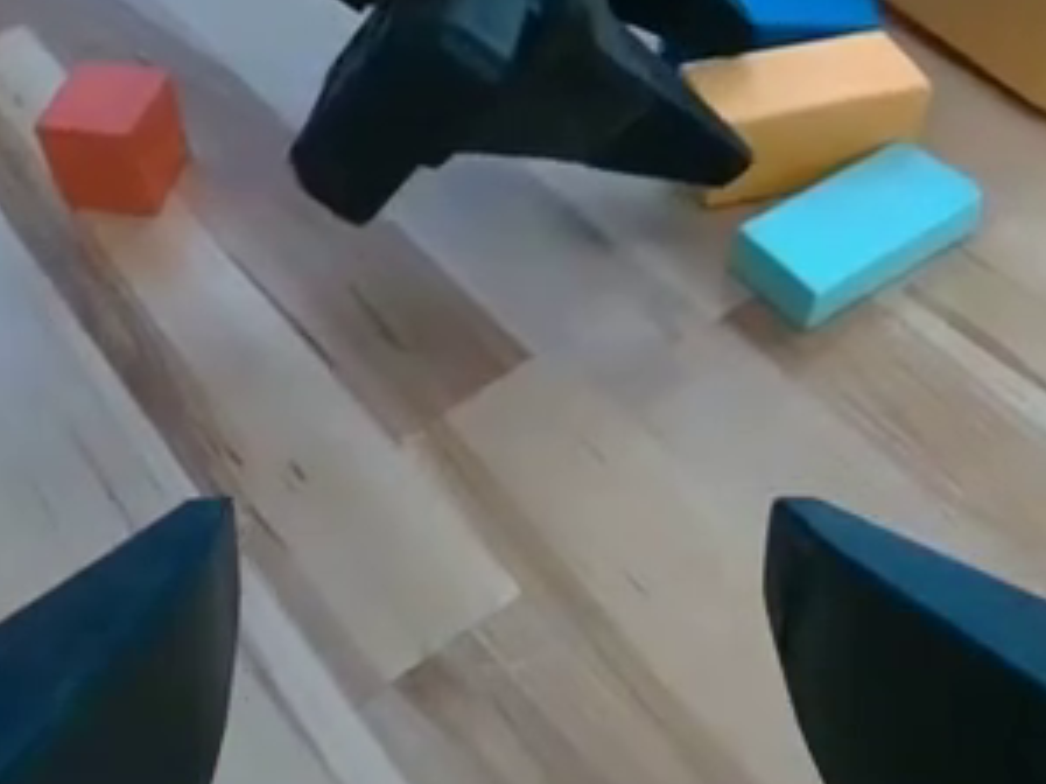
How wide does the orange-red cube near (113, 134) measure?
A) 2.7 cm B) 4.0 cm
B

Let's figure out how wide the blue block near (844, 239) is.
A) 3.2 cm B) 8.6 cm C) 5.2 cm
A

